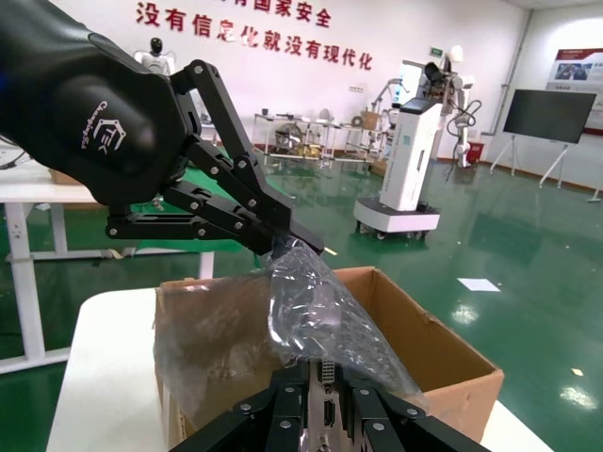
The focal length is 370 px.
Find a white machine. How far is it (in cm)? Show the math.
Pixel: (394, 212)
Endpoints: (396, 232), (398, 115)
Size in pixels = sqrt((398 - 396)^2 + (232 - 115)^2) = 117 px
Actual size: about 96.0 cm
Depth = focal length * actual size / size in pixels = 370 * 96.0 / 117 = 303.6 cm
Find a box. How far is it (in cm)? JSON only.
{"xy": [443, 364], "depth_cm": 43.4}
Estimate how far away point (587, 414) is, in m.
1.547
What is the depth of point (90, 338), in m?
0.580
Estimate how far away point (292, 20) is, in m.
5.277
